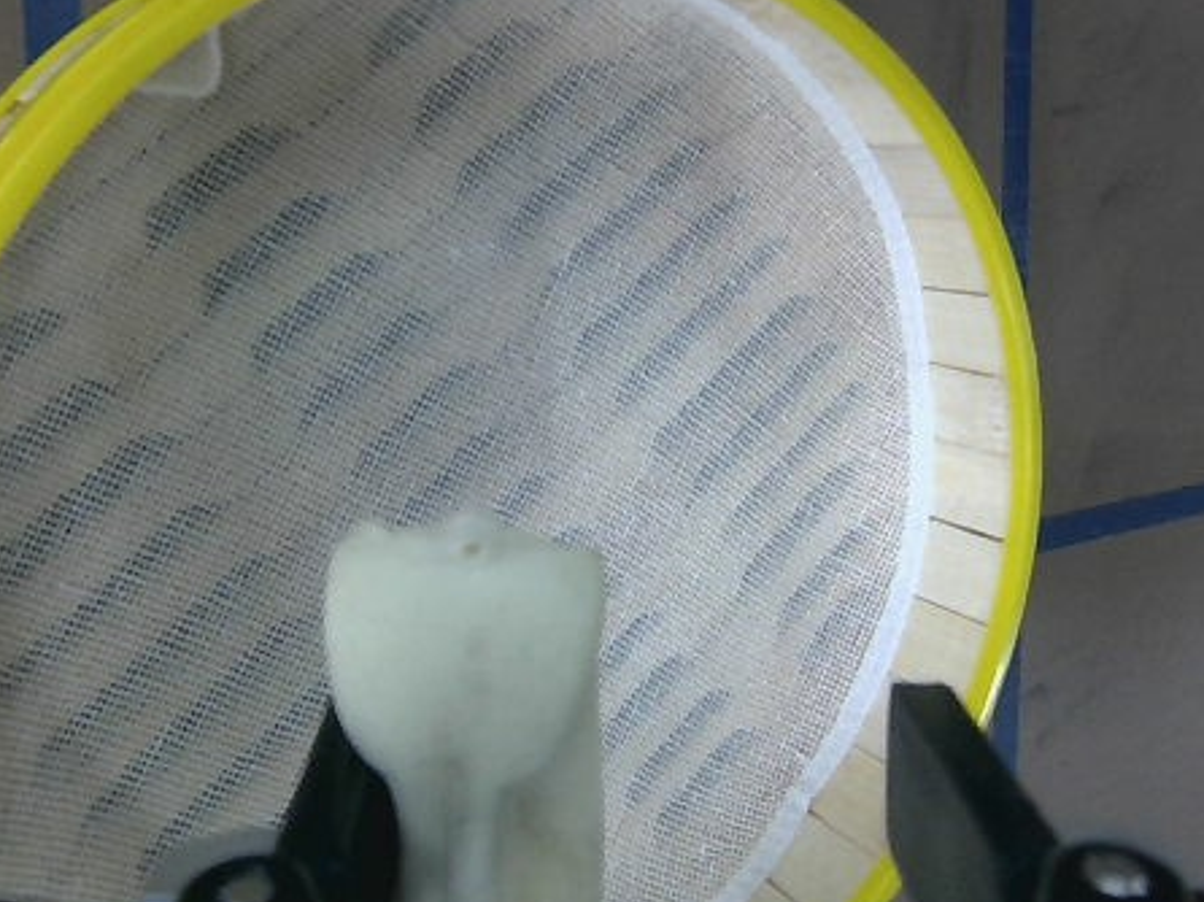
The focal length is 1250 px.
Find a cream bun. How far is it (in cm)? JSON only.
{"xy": [468, 700], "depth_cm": 13.6}
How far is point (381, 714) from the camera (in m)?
0.135
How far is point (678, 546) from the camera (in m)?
0.277
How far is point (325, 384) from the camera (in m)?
0.239
